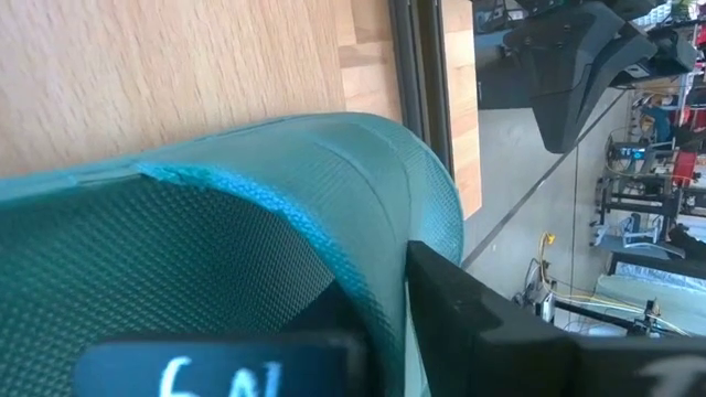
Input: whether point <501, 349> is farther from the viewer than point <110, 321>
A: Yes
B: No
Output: B: No
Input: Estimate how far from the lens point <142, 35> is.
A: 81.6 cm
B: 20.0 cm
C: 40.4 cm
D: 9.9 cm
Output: D: 9.9 cm
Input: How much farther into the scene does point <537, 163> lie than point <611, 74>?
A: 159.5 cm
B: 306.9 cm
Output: B: 306.9 cm
